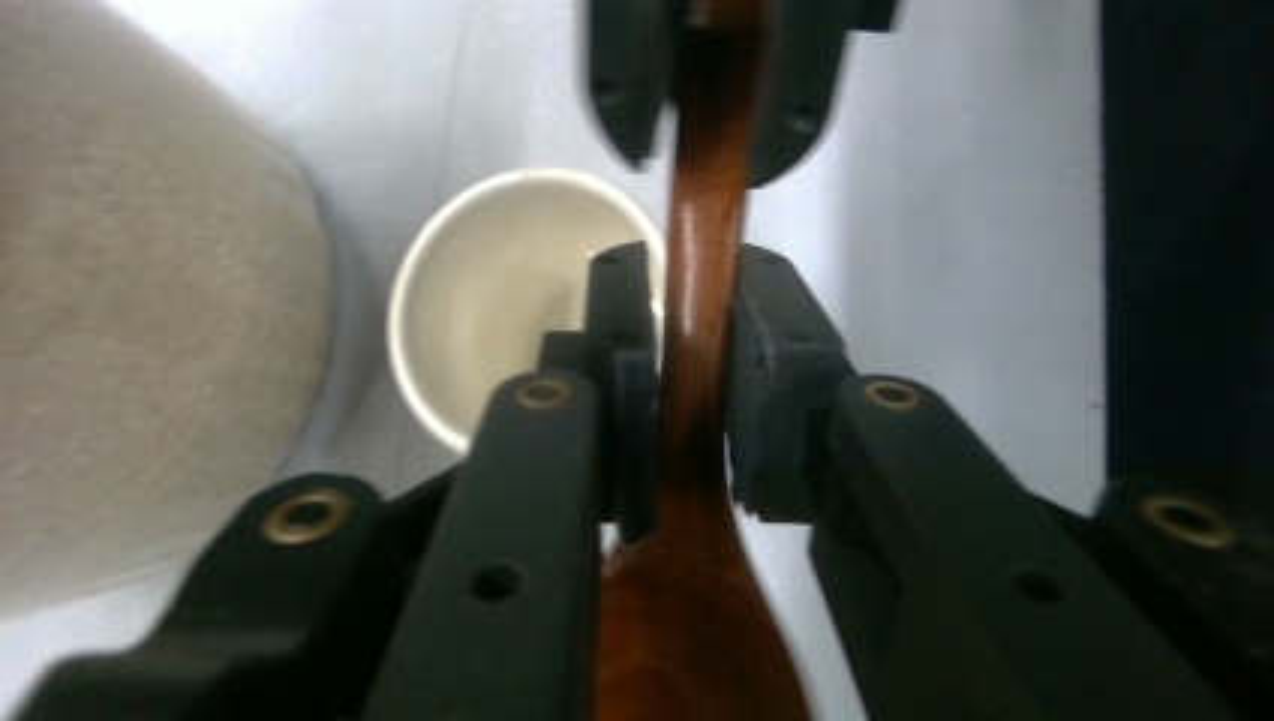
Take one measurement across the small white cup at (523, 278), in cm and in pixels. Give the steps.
Actual size ≈ 6.1 cm
Edges: (395, 368), (634, 201)
Apparent size = sqrt((634 - 395)^2 + (368 - 201)^2) = 292 px
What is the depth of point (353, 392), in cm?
21.9
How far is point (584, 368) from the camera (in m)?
0.09
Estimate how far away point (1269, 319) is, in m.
0.17
